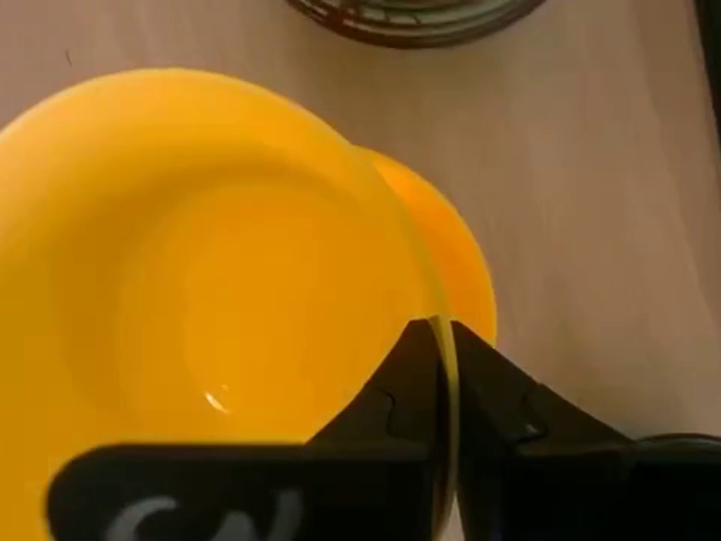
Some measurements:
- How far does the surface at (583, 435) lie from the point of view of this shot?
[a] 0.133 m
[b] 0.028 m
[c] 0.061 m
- c
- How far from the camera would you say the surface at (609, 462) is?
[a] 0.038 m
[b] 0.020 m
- a
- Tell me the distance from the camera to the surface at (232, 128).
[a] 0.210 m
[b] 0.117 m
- b
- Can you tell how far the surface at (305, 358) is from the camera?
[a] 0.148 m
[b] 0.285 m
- a
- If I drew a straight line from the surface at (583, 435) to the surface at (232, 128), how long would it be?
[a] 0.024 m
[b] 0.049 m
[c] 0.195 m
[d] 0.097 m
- d
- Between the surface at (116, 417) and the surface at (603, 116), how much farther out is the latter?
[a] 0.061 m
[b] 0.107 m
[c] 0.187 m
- b
